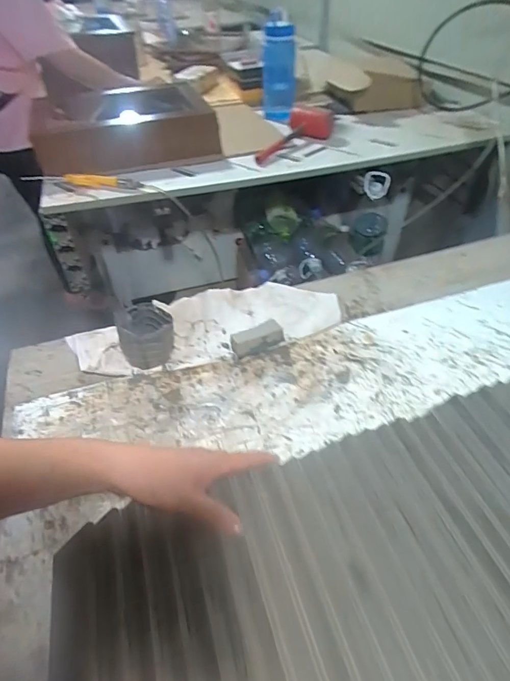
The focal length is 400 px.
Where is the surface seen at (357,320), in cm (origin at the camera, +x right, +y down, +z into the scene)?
(15.5, -3.0, 61.1)

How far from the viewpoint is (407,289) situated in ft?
2.163

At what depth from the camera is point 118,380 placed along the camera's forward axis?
0.535 metres

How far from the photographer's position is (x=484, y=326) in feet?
1.947

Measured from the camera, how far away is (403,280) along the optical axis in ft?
2.215

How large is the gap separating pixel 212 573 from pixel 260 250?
123.0cm

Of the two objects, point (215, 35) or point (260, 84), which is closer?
point (260, 84)

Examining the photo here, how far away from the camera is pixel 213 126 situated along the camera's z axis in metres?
1.070

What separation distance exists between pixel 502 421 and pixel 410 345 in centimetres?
17.8

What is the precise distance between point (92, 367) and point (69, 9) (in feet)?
7.726

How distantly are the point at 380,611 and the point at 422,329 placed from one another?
39.1 cm

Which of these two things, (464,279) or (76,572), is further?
(464,279)

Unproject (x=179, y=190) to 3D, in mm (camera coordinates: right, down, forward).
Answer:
(-195, -390, 1045)

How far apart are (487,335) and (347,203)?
1.106 meters

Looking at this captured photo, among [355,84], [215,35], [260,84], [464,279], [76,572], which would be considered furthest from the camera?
[215,35]

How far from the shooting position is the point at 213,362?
0.548 meters

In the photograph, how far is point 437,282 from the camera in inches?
26.45

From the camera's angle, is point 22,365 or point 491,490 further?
point 22,365

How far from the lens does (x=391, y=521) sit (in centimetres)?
34.7

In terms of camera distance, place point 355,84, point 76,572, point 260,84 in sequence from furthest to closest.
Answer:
1. point 260,84
2. point 355,84
3. point 76,572

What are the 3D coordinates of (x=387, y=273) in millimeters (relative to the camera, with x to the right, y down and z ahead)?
(228, -115, 692)

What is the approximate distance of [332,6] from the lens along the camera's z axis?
1.684 metres

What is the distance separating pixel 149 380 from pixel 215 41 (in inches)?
95.58
